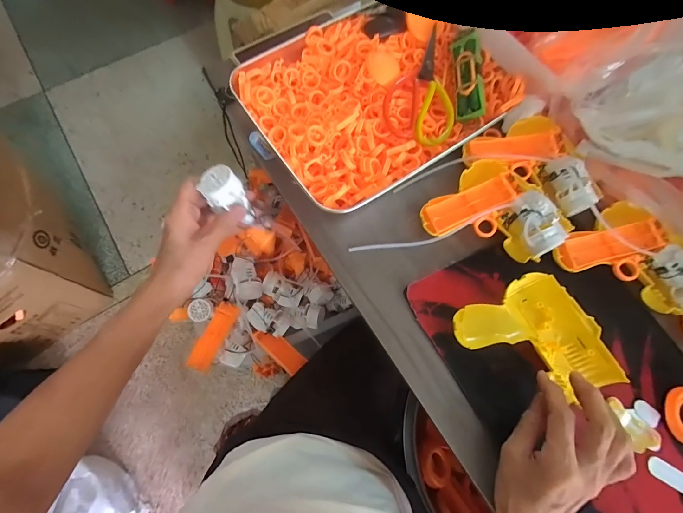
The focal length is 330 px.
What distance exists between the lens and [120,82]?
137.3cm

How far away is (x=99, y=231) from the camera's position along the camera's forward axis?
1162 mm

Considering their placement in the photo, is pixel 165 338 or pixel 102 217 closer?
pixel 165 338

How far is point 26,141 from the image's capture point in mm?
1252

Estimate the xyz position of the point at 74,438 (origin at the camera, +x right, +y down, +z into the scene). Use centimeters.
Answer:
(-22.6, 15.4, 28.3)

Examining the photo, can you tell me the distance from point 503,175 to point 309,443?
0.379 m

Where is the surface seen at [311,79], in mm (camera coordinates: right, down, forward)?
(-40, -231, 435)

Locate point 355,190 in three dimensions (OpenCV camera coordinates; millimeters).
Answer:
(16, -73, 371)

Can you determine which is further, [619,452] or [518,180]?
[518,180]

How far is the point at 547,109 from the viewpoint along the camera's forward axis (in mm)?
426

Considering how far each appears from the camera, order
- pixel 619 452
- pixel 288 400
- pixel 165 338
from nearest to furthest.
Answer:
pixel 619 452 < pixel 288 400 < pixel 165 338

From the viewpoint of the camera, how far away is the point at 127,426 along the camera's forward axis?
96.8cm

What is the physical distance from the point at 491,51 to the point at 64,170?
4.778 feet

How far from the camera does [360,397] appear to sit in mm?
477

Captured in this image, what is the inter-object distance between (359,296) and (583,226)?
28.4cm

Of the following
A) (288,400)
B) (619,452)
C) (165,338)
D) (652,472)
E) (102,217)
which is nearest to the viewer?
(619,452)

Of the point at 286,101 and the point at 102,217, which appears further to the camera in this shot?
the point at 102,217

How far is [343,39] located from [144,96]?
1222 mm

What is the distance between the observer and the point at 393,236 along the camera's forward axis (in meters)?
0.398

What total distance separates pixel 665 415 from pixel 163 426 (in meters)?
1.103

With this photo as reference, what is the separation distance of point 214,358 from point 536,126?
0.566 meters

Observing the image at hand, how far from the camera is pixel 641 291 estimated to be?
1.211ft

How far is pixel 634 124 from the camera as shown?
0.368 metres
